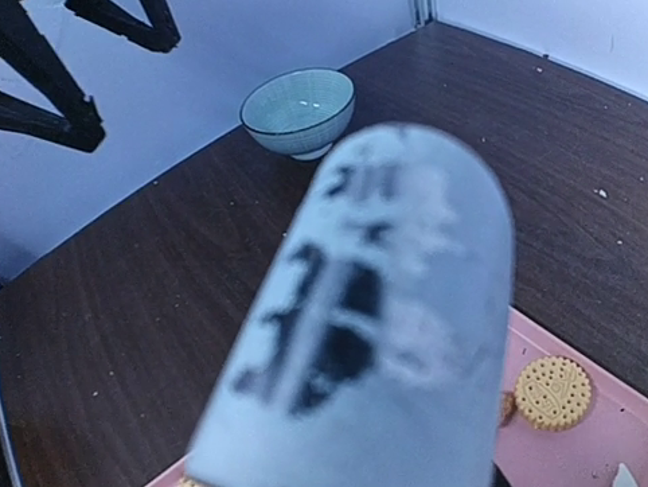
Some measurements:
With x increasing rightward, is the step dx from the tan cookie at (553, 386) to the image centre positive?
=> No.
From the camera's perspective, if the gripper moves sideways to knock the tan cookie aside, is the gripper side farthest from the tan cookie its left or right?
=> Left.
Suppose the left side of the image were blacked out. Would the part of the pink tray at (561, 472) be hidden?
=> No.
